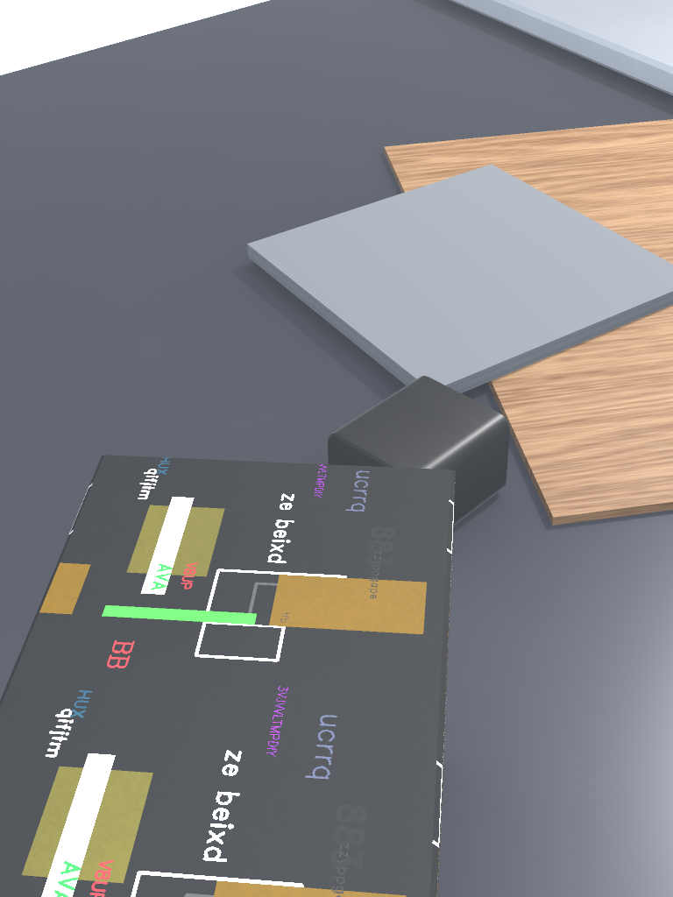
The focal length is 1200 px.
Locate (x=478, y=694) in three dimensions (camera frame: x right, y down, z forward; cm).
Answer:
(3.1, 5.4, 26.4)

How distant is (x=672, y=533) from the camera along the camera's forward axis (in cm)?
30.3

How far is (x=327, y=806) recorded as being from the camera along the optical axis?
0.150m

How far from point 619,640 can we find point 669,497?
0.051 meters

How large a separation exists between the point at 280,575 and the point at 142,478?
0.113 feet

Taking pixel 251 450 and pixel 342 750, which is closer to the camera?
pixel 342 750

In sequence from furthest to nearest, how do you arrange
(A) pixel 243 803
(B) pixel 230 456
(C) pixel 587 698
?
(B) pixel 230 456, (C) pixel 587 698, (A) pixel 243 803

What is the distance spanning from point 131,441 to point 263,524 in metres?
0.155

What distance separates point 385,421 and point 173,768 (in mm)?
158

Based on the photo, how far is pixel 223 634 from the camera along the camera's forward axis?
174 mm

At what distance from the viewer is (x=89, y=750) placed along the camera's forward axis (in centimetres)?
15.8

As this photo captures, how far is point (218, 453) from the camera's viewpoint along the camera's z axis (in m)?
0.334

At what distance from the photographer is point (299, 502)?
7.74 inches

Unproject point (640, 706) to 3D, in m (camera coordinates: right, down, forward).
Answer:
(0.066, 0.056, 0.260)

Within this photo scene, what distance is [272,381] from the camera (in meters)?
0.361

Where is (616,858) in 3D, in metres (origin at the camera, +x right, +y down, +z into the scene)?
(0.054, 0.079, 0.231)

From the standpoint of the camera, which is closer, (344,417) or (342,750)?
(342,750)

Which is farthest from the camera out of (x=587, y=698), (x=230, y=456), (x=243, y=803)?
(x=230, y=456)

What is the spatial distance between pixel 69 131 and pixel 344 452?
279 millimetres

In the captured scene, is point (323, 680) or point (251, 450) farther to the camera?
point (251, 450)

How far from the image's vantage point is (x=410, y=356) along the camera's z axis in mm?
355

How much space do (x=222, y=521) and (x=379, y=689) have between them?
0.142 feet

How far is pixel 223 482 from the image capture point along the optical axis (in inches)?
7.93
